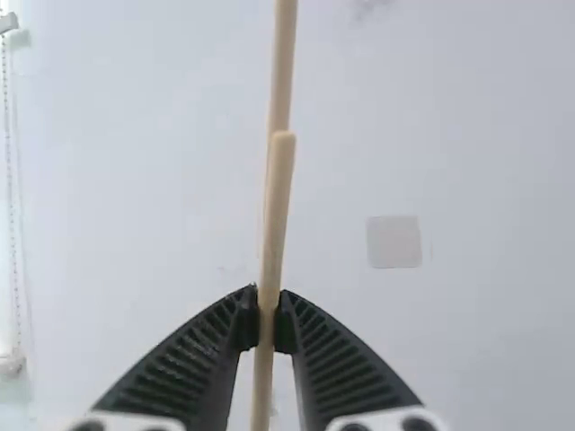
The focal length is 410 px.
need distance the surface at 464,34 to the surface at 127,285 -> 50.3cm.
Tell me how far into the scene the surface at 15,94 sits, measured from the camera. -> 59.2cm.
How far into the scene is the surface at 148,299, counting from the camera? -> 54.9cm.
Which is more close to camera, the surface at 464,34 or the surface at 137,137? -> The surface at 464,34.
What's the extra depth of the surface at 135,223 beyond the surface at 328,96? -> 9.4cm.
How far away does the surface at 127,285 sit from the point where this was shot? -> 55.8cm.
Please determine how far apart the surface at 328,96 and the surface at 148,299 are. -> 35.0cm.
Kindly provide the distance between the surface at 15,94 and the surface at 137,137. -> 21.4cm.
